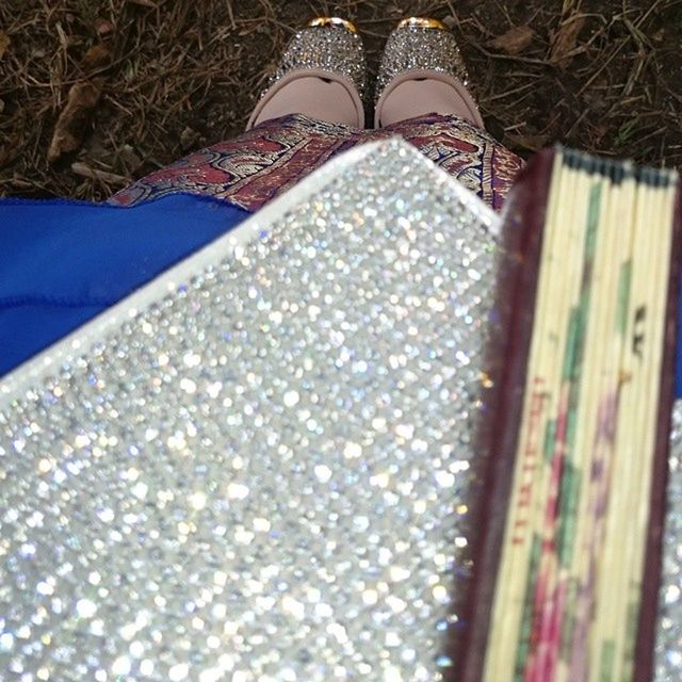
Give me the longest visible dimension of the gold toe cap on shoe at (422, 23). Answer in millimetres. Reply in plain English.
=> The physical length of the gold toe cap on shoe at (422, 23) comes to roughly 42 mm.
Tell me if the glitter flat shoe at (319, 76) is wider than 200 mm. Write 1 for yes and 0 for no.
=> 0
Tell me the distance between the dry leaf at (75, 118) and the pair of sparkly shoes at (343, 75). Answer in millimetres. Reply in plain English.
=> The distance from the dry leaf at (75, 118) to the pair of sparkly shoes at (343, 75) is 245 mm.
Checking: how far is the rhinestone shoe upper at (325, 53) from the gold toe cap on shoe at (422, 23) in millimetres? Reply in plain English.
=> The real-world distance between the rhinestone shoe upper at (325, 53) and the gold toe cap on shoe at (422, 23) is approximately 90 mm.
